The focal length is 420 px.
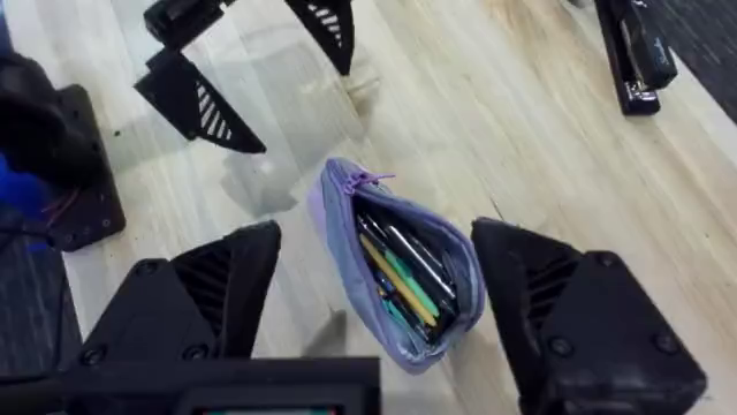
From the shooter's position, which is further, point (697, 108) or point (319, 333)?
point (697, 108)

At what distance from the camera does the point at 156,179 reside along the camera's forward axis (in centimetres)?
48.3

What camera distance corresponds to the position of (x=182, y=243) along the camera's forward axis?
0.459 m

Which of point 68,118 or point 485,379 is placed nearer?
point 485,379

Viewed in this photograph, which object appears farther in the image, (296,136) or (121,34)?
(121,34)

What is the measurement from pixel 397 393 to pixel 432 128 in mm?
294

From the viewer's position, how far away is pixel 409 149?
1.625 feet

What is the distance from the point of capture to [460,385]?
41.2cm

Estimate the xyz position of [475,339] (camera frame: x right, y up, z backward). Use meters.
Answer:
(0.102, -0.139, -0.426)

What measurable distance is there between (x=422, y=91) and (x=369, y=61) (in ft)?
0.259

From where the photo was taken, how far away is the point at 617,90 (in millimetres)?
517

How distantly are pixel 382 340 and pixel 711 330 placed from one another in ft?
1.133

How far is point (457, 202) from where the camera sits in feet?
1.554

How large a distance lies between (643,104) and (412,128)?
0.274 m

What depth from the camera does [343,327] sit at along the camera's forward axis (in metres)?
0.430

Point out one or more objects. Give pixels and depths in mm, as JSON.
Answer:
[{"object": "bag", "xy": [397, 271], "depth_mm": 416}]

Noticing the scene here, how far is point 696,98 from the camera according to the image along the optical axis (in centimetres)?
51.8

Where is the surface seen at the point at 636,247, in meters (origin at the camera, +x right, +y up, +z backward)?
(0.285, -0.050, -0.456)
